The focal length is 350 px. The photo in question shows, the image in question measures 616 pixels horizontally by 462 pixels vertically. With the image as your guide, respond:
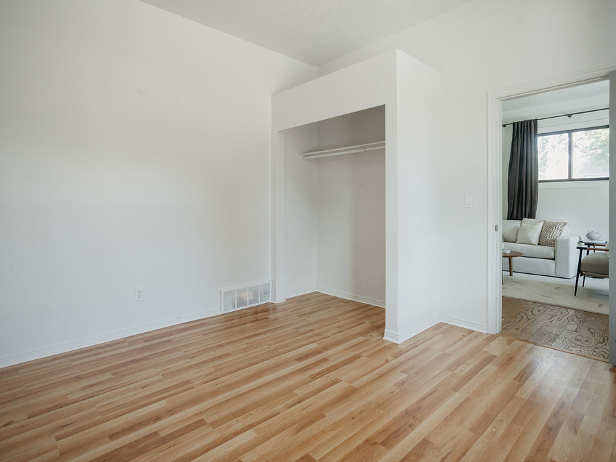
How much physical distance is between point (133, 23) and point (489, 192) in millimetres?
3385

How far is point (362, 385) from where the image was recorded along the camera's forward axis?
7.15ft

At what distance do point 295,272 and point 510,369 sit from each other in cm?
258

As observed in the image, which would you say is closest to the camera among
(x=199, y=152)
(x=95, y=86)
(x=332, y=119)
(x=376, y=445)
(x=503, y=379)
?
(x=376, y=445)

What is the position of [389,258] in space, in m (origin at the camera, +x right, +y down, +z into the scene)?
(0.70, 0.24, 2.96)

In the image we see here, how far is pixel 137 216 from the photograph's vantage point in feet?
10.1

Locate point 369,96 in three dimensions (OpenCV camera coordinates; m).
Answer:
(0.54, -1.17, 3.03)

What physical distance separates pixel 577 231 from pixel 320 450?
6703 millimetres

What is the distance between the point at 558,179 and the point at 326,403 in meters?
6.74

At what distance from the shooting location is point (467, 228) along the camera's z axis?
3.16 m

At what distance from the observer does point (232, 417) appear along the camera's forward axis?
6.11 feet

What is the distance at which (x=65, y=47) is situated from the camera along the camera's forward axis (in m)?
2.71

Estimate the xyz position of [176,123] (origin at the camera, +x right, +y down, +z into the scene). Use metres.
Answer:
(-1.23, -1.01, 3.30)

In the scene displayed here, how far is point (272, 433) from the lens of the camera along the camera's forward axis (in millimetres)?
1719

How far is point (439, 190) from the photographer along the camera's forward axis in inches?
132

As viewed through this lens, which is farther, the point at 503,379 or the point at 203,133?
the point at 203,133

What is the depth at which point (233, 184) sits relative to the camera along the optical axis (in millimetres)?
3777

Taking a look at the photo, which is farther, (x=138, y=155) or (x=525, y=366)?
(x=138, y=155)

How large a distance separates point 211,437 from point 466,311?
96.6 inches

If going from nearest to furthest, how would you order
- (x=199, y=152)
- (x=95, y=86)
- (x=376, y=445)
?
(x=376, y=445), (x=95, y=86), (x=199, y=152)

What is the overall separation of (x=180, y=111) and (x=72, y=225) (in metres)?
1.38

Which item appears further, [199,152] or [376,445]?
[199,152]

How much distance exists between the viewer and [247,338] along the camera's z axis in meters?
3.00
